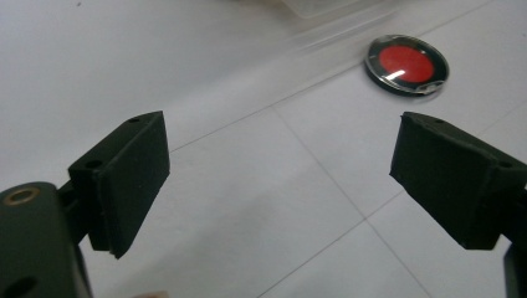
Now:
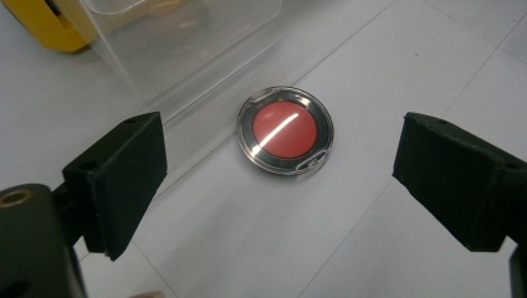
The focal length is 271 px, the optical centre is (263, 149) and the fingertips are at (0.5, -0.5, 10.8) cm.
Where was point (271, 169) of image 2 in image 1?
[395, 86]
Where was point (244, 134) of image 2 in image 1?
[371, 62]
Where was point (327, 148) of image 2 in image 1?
[444, 80]
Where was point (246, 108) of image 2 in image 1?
[374, 45]
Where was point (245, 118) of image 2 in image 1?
[373, 51]
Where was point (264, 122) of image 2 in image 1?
[388, 56]
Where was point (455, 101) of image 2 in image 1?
out of view
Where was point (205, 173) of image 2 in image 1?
[337, 84]
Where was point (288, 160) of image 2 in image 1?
[410, 83]
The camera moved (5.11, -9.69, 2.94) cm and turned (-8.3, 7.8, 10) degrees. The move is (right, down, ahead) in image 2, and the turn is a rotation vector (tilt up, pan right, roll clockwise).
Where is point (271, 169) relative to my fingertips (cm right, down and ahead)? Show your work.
Match in image 1: (395, 86)
Lens distortion: small
Without the rotation = (395, 86) rotated by (8.3, -7.8, -10) degrees = (341, 28)
Shift in y = 28 - 169 = -141 px
Pixels from centre = 28 - 149 = -121 px
Depth = (focal length * move down - pixels from centre * move ahead) / shift = (271 * (-9.69) - (-121) * 2.94) / (-141) = (-2625.99 - (-355.74)) / (-141) = -2270.25 / (-141) = 16.1 cm
Right of the camera = (x - centre x) * depth / focal length = (271 - 263) * 16.1 / 271 = 0.5 cm
Down from the camera = (y - centre y) * depth / focal length = (169 - 149) * 16.1 / 271 = 1.2 cm
Offset = (right, down, depth) - fingertips = (0.5, 1.2, 16.1) - (0.5, -0.5, 10.8) = (0.0, 1.7, 5.3) cm
Between the fingers? no
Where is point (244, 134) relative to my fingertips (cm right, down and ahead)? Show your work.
Match in image 1: (371, 62)
Lens distortion: small
Without the rotation = (371, 62) rotated by (8.3, -7.8, -10) degrees = (315, 6)
Shift in y = 6 - 134 = -128 px
Pixels from centre = 6 - 149 = -143 px
Depth = (focal length * move down - pixels from centre * move ahead) / shift = (271 * (-9.69) - (-143) * 2.94) / (-128) = (-2625.99 - (-420.42)) / (-128) = -2205.57 / (-128) = 17.2 cm
Right of the camera = (x - centre x) * depth / focal length = (244 - 263) * 17.2 / 271 = -1.2 cm
Down from the camera = (y - centre y) * depth / focal length = (134 - 149) * 17.2 / 271 = -1.0 cm
Offset = (right, down, depth) - fingertips = (-1.2, -1.0, 17.2) - (0.5, -0.5, 10.8) = (-1.7, -0.5, 6.4) cm
Between the fingers? no
